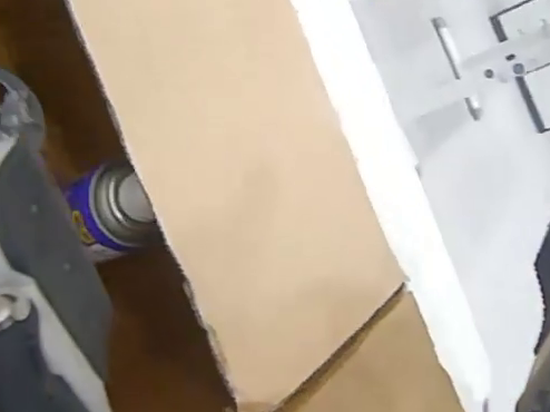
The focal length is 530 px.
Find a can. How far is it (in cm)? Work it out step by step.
Location: (114, 218)
Opposite edges: (91, 169), (130, 251)
Apparent size = sqrt((130 - 91)^2 + (251 - 169)^2) = 91 px
True size: about 4.1 cm
Distance = focal length * true size / apparent size = 530 * 4.1 / 91 = 23.9 cm
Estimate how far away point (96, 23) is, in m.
0.19
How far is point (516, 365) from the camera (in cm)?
199.9
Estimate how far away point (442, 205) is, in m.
1.93
